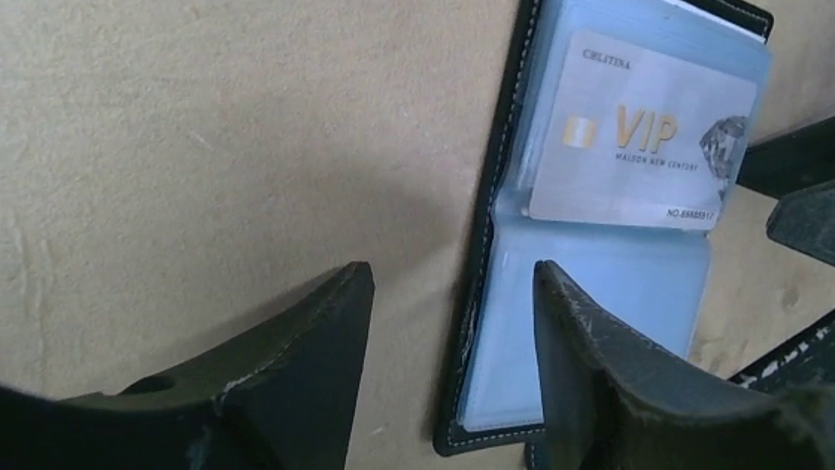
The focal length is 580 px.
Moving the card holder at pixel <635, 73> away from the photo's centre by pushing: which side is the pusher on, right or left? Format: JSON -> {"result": "left"}
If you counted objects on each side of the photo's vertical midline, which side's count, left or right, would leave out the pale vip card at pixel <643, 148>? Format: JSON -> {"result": "left"}
